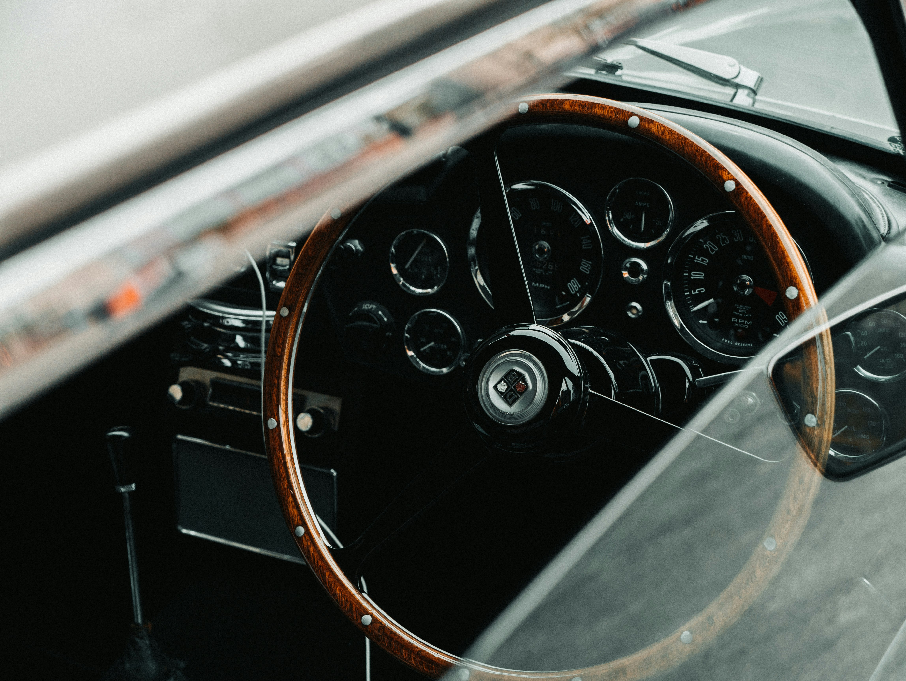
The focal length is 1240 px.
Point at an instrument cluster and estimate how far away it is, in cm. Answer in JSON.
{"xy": [567, 249], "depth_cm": 99.5}
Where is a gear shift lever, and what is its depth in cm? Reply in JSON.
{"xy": [125, 488], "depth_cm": 114.2}
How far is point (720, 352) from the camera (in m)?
0.914
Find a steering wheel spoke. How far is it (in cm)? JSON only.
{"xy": [501, 239], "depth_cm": 85.8}
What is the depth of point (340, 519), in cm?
113.1
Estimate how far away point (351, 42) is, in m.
0.490
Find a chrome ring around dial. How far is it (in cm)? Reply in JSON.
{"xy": [722, 290], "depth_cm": 93.5}
